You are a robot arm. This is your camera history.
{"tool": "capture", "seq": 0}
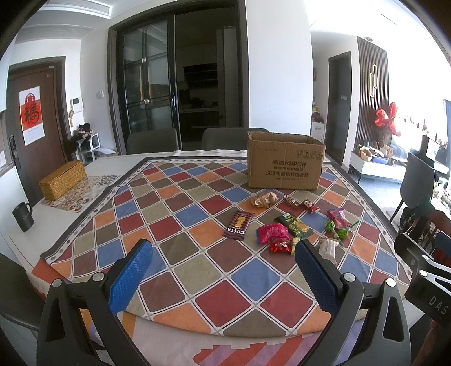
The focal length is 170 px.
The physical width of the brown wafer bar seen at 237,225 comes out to 4.0 cm.
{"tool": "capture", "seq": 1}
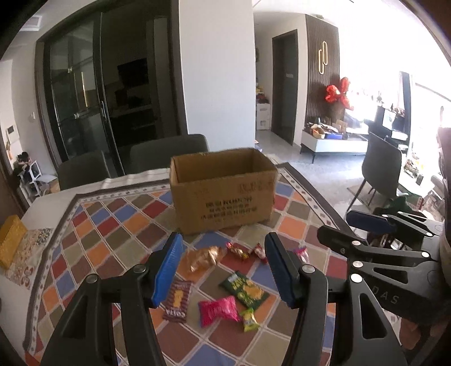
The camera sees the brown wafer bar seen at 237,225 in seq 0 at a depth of 38.2 cm.
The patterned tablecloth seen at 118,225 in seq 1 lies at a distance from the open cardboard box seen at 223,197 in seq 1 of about 33.6 cm.
